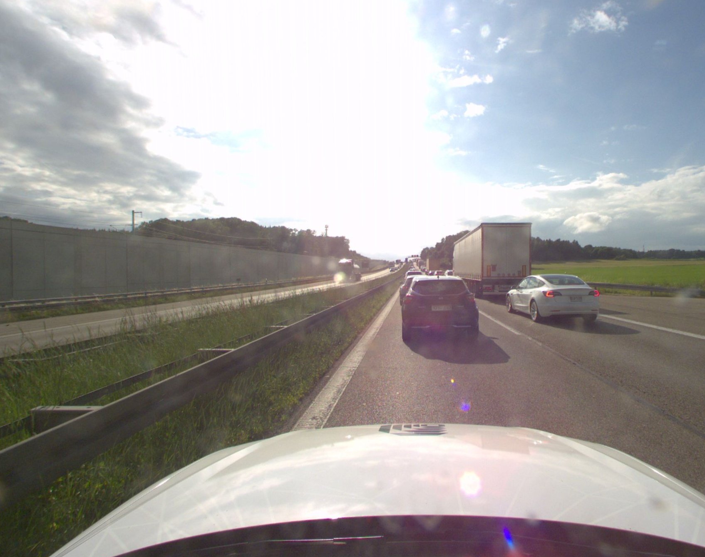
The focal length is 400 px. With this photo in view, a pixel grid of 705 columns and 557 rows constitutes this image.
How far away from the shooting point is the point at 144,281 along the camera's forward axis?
40.4 metres

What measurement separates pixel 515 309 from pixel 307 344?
9.86 m

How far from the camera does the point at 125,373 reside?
13.5 ft

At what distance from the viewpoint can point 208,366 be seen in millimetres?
4017

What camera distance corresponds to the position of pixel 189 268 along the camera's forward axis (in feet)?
157

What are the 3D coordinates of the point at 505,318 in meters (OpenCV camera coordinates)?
(5.07, 1.28, 12.65)

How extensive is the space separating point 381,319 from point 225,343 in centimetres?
831

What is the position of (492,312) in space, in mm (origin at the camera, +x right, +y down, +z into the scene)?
(5215, 1253, 14266)

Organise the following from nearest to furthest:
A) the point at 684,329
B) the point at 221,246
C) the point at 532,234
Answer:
the point at 684,329 < the point at 532,234 < the point at 221,246

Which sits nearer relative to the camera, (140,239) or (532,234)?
(532,234)

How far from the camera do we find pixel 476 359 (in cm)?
679

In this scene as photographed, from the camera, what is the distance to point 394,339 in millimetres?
9280

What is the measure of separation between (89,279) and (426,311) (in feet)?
109

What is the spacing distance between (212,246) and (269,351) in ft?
165

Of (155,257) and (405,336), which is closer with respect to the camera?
(405,336)

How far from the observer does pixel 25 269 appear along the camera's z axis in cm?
2909

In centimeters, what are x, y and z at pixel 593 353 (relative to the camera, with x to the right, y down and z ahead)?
(441, 135, 684)

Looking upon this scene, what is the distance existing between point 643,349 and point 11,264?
33892 mm

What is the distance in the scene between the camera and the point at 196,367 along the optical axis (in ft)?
14.2

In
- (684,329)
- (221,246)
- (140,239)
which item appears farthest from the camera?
(221,246)

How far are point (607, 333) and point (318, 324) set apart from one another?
22.5ft

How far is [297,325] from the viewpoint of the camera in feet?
22.9
